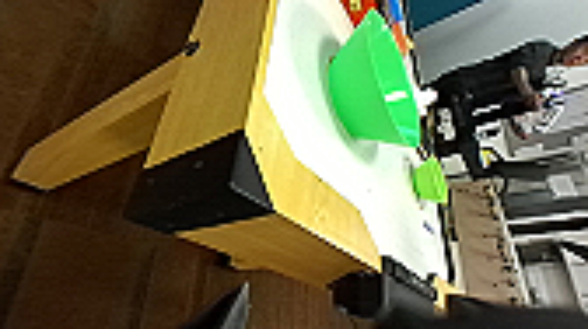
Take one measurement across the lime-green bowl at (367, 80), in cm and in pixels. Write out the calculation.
Real span ≈ 14.5 cm
Edges: (354, 35), (386, 142)
Apparent span = √((386 − 354)² + (142 − 35)²) = 112 px
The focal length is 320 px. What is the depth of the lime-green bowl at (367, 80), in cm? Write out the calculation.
Distance = focal length × real span ÷ apparent span = 320 × 14.5 ÷ 112 = 41.4 cm
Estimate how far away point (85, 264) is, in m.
0.84
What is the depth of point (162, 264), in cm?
102.3
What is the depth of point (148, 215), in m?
0.28
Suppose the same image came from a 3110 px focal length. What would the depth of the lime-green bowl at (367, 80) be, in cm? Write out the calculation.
Distance = focal length × real span ÷ apparent span = 3110 × 14.5 ÷ 112 = 402.6 cm
